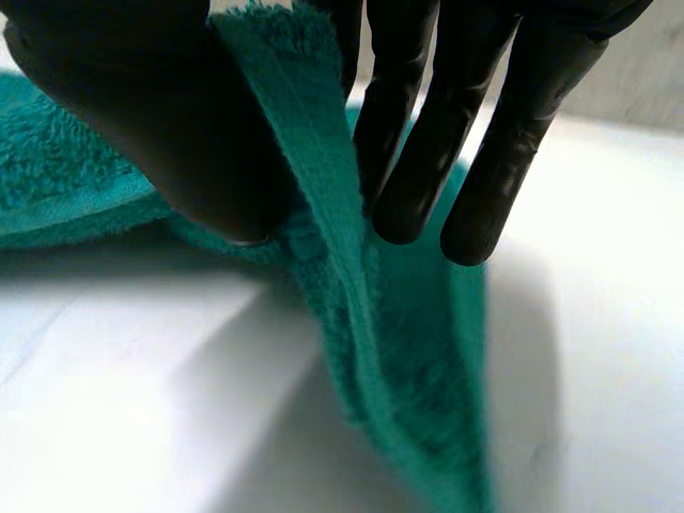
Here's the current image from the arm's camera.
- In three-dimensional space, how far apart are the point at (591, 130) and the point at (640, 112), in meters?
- 0.121 meters
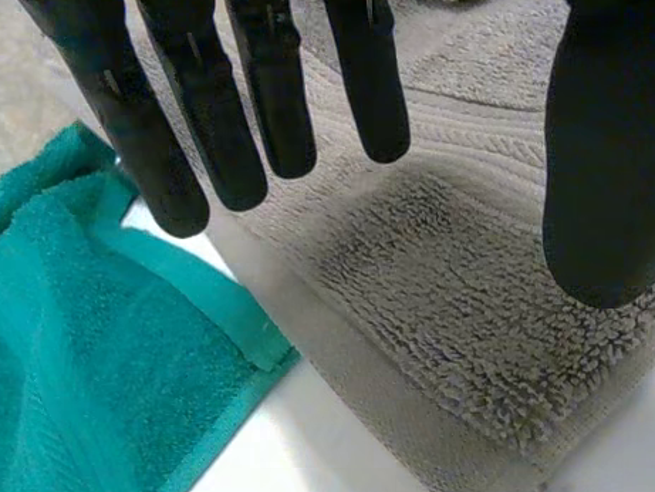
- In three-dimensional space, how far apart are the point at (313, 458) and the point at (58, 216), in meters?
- 0.198 meters
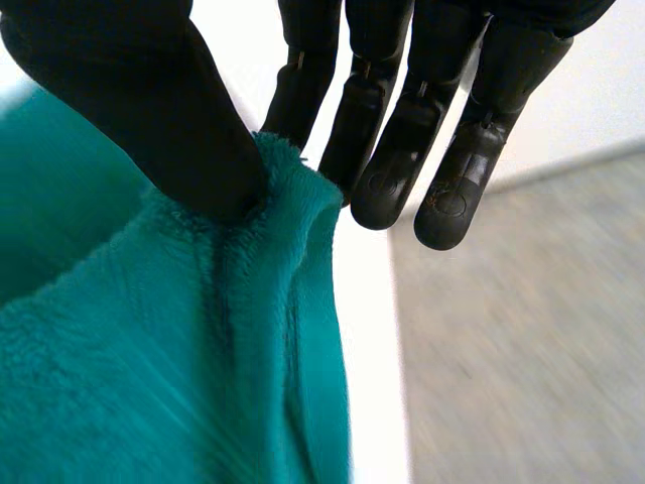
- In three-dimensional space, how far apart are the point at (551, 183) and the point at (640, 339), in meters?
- 0.328 meters
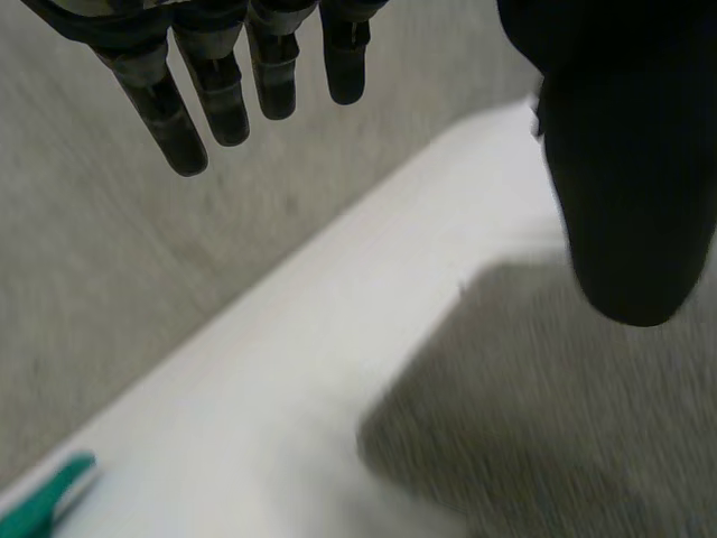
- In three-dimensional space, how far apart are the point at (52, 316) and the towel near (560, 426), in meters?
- 0.605 meters
